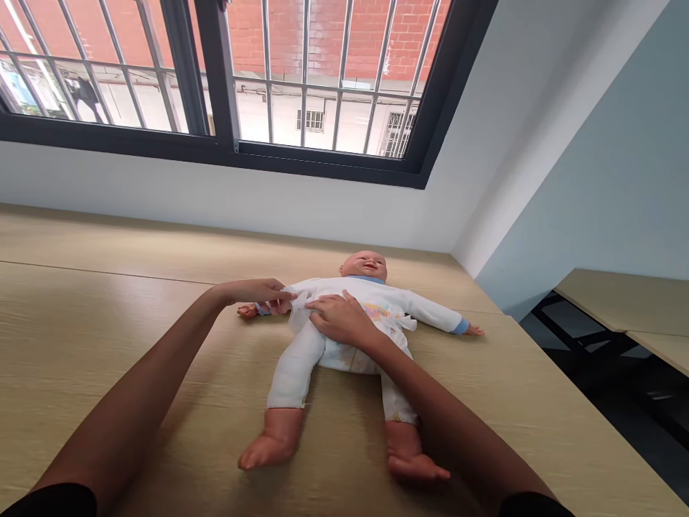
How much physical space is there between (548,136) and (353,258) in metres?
0.576

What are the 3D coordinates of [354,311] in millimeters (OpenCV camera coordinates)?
(16, 111, 371)

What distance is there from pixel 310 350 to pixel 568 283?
825 millimetres

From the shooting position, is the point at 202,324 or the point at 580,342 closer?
the point at 202,324

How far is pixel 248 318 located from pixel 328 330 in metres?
0.200

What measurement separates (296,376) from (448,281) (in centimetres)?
55.9

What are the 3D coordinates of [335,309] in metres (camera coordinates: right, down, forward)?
(-0.014, 0.103, 0.357)

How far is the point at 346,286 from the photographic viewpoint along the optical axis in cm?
48.1

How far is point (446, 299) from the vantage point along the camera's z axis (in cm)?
60.4

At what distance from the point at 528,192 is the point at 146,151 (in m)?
1.022

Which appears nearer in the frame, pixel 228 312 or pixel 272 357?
pixel 272 357

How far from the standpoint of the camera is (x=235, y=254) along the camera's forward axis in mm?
661

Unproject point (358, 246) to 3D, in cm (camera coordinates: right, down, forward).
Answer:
(5.1, -5.5, 83.3)

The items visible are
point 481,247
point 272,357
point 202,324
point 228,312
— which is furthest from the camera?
point 481,247

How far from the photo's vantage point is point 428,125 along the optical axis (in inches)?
25.32

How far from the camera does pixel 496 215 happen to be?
669 millimetres

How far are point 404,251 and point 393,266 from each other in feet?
0.583

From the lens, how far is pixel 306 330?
0.363 m

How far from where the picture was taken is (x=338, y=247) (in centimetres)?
78.5

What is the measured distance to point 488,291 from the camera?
760mm

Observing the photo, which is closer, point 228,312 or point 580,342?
point 228,312

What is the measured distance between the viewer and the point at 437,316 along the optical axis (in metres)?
0.472

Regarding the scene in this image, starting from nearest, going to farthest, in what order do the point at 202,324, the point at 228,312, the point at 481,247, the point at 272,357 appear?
the point at 202,324 < the point at 272,357 < the point at 228,312 < the point at 481,247
